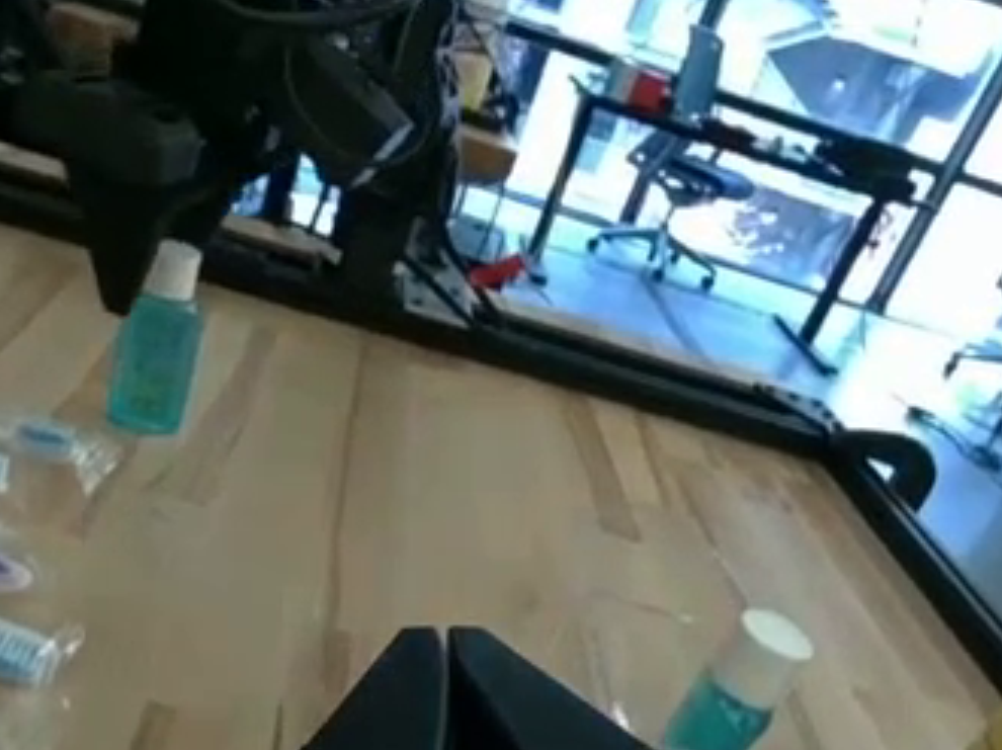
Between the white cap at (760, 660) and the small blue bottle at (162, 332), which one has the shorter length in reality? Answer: The white cap.
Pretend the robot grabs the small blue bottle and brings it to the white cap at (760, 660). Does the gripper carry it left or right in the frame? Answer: Right.
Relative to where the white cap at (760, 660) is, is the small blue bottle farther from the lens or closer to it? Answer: Farther.
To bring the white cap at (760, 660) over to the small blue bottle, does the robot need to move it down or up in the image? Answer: Up.
